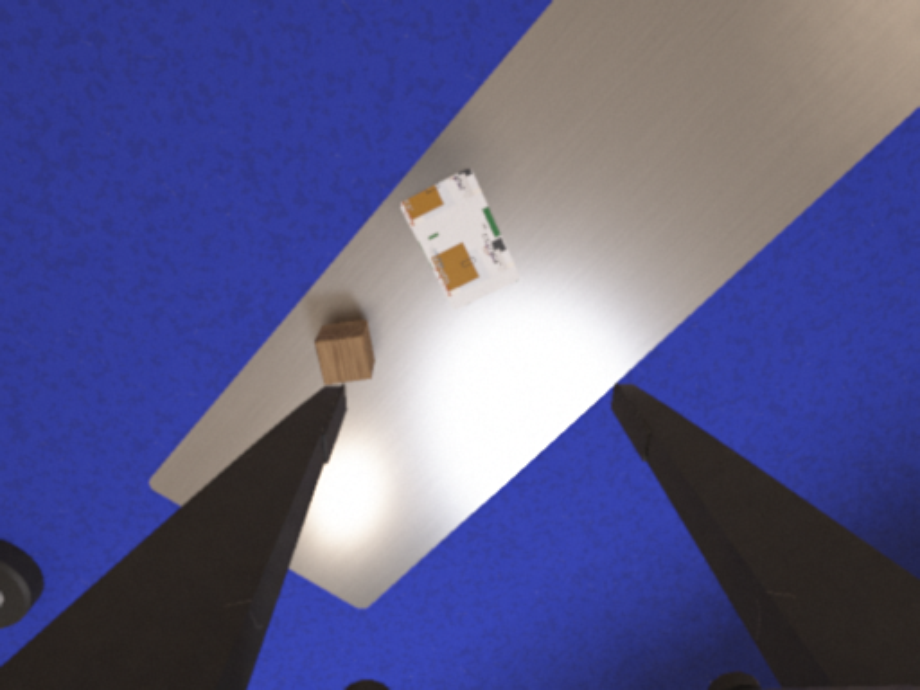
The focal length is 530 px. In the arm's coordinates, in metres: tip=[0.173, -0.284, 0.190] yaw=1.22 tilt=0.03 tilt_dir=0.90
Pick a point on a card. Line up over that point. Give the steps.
Card: pixel (460, 239)
Where the gripper would land: (446, 230)
Offset right in the picture ≈ 0.011 m
Offset up in the picture ≈ -0.007 m
Picture right, in the arm's axes = (cos(yaw), sin(yaw)) = (cos(1.22), sin(1.22)) = (0.344, 0.939)
Picture up, in the arm's axes = (-sin(yaw), cos(yaw)) = (-0.939, 0.344)
Move = offset right · picture right + offset up · picture up = 0.011 · (0.344, 0.939) + (-0.007) · (-0.939, 0.344) = (0.010, 0.008) m
Target = tip + move = (0.173, -0.284) + (0.010, 0.008) = (0.183, -0.276) m
Distance to move = √(0.010² + 0.008²) = 0.013 m
Lined up already (within 0.02 m)? 0.013 < 0.02, so yes
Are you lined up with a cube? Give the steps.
Cube: pixel (345, 353)
Where the gripper would land: (446, 230)
Offset right in the picture ≈ -0.070 m
Offset up in the picture ≈ -0.077 m
Picture right, in the arm's axes = (cos(yaw), sin(yaw)) = (cos(1.22), sin(1.22)) = (0.344, 0.939)
Picture up, in the arm's axes = (-sin(yaw), cos(yaw)) = (-0.939, 0.344)
Move = offset right · picture right + offset up · picture up = -0.070 · (0.344, 0.939) + (-0.077) · (-0.939, 0.344) = (0.048, -0.092) m
Target = tip + move = (0.173, -0.284) + (0.048, -0.092) = (0.221, -0.376) m
Distance to move = √(0.048² + (-0.092)²) = 0.104 m
Lined up (within 0.02 m)? 0.104 ≥ 0.02, so no
